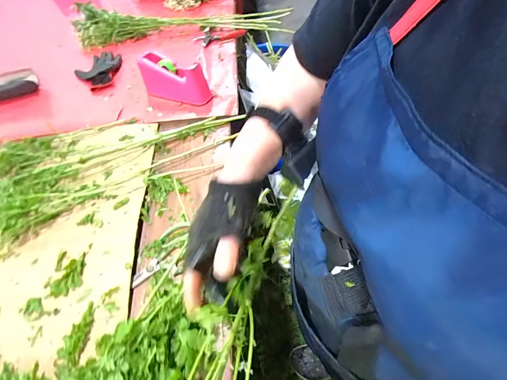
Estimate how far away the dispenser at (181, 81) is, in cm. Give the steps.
Edge pixels: (139, 71), (209, 88)
Real size ≈ 20.0 cm
Apparent size = √((209 − 139)² + (88 − 71)²) = 72 px
Focal length ≈ 290 px
Depth = focal length × real size / apparent size = 290 × 20.0 / 72 = 80.6 cm
